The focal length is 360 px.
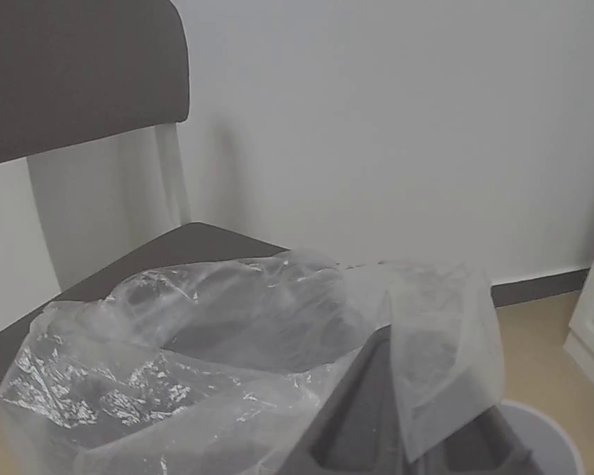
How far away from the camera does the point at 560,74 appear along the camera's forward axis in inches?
24.81

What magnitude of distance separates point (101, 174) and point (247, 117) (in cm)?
30.5

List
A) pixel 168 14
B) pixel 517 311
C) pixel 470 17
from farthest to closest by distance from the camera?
pixel 517 311
pixel 470 17
pixel 168 14

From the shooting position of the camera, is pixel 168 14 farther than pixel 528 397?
No

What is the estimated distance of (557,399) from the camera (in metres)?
0.70

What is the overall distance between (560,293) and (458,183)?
0.62 meters

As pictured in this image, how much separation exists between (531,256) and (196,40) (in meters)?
1.01

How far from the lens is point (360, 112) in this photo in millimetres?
697

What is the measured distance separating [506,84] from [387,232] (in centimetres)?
45.0

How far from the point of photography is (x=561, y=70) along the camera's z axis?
0.62 metres

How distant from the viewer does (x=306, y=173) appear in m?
0.77

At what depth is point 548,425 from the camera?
1.449 feet

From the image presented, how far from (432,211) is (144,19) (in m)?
0.70

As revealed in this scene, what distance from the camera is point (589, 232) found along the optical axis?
876mm

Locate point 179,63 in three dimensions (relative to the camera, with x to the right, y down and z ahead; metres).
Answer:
(-0.182, -0.238, 0.490)

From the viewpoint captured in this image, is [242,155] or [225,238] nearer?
[225,238]

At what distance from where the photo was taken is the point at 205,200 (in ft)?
2.62

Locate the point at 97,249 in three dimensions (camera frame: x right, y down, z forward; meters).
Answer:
(-0.378, 0.036, 0.686)

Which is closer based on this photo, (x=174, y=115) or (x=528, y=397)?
(x=174, y=115)

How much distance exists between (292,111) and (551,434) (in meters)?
0.72

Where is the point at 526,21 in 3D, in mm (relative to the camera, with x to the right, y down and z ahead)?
(480, -457, 571)

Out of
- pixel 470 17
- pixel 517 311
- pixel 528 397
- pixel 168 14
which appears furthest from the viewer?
pixel 517 311

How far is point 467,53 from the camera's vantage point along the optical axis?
2.039 ft
